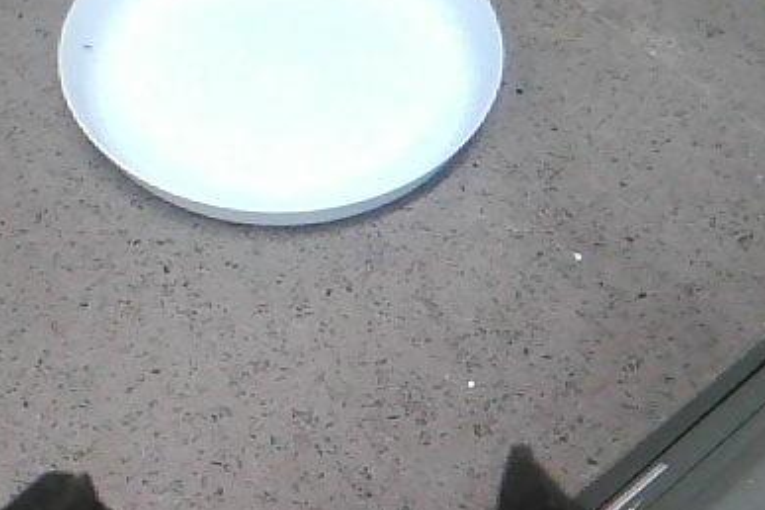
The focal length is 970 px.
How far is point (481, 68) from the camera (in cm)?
40.4
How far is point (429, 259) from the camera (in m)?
0.366
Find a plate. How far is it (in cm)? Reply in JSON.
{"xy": [279, 64], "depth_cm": 41.9}
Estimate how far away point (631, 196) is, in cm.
38.3
